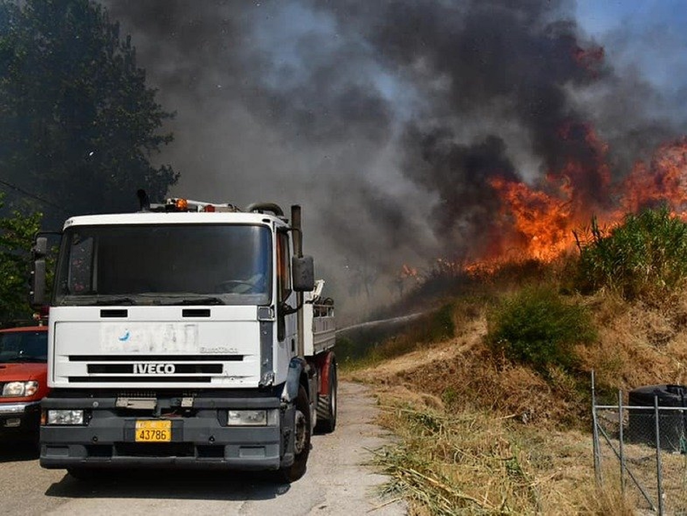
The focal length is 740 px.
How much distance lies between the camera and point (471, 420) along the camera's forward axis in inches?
434

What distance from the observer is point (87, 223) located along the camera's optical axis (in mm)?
7191

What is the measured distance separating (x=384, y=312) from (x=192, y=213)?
2153 cm

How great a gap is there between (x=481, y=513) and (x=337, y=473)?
2225 mm

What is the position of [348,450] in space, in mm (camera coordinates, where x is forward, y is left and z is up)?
(9703, -60, -2529)

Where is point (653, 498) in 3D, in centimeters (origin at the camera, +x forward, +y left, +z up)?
(1036, -436, -337)

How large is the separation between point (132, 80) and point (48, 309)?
27343mm

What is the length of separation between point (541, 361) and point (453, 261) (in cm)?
872

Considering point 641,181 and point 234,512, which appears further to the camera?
point 641,181

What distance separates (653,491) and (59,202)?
2781 cm

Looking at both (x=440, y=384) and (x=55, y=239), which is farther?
(x=55, y=239)

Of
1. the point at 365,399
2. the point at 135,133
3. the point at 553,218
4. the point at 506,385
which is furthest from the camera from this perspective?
the point at 135,133

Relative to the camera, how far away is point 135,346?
22.0 feet

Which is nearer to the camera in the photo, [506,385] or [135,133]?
[506,385]

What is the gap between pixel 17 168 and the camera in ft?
105

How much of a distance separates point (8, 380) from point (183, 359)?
3454 mm

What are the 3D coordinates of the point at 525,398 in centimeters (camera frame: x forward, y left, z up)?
(1903, -469, -363)

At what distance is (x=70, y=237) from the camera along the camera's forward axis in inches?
284

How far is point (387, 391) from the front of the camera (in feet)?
59.5

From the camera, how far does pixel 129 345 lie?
670 cm

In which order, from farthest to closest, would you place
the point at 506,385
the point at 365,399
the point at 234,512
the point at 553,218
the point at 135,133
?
1. the point at 135,133
2. the point at 553,218
3. the point at 506,385
4. the point at 365,399
5. the point at 234,512

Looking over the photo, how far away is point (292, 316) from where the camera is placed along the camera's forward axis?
8086 mm

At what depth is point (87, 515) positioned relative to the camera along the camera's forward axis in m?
6.46
